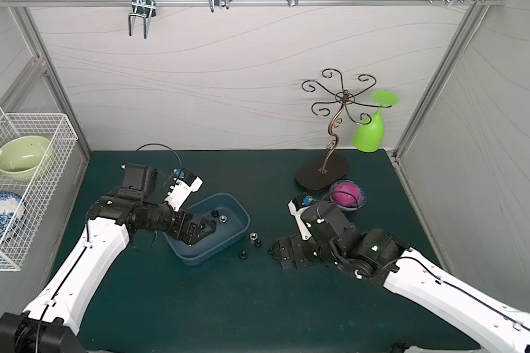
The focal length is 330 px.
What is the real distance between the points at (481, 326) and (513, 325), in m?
0.036
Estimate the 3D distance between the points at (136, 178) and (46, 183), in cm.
21.7
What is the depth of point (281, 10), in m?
0.856
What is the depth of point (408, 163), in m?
1.226
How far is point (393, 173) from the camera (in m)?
1.190
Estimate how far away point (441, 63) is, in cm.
98.1
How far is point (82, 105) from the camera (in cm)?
109.9
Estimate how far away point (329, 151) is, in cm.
109.3
